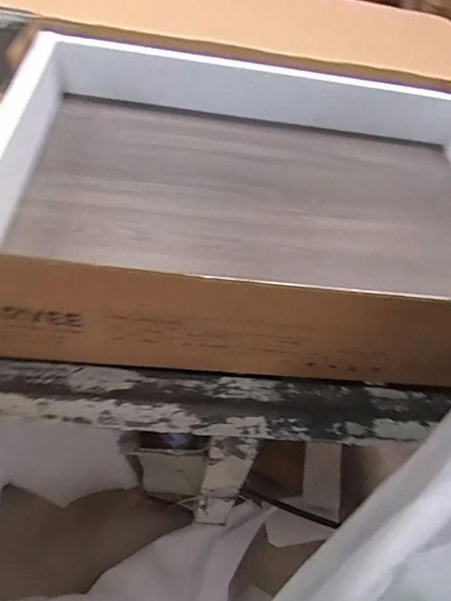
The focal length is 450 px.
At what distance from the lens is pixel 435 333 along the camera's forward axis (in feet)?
1.752

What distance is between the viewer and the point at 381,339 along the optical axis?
1.773ft

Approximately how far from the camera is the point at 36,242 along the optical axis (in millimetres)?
650

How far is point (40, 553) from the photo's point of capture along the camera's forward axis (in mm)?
1105

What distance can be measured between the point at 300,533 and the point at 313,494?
11.1cm

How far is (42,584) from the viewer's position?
1064 mm

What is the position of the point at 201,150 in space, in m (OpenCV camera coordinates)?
(-0.044, -0.269, 0.848)

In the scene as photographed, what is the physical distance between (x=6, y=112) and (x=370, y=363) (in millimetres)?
612

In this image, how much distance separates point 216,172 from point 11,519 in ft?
3.350

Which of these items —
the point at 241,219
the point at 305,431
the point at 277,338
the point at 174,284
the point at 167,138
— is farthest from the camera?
the point at 167,138

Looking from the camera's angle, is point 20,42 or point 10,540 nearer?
point 20,42

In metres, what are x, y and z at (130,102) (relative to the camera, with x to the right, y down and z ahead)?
(-0.184, -0.380, 0.912)

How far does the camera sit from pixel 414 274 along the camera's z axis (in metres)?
0.735

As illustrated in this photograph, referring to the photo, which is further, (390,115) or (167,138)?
(390,115)

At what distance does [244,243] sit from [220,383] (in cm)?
23.3

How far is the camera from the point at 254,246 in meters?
0.711

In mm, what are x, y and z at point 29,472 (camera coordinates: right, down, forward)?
(-512, 455, 1132)

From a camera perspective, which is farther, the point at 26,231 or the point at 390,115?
the point at 390,115

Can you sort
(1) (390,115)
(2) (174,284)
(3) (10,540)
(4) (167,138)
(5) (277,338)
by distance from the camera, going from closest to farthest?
(2) (174,284) → (5) (277,338) → (4) (167,138) → (1) (390,115) → (3) (10,540)

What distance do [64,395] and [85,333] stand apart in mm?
103

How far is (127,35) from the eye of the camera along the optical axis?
0.837 metres

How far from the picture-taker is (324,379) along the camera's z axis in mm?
623

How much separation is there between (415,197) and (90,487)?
3.409ft
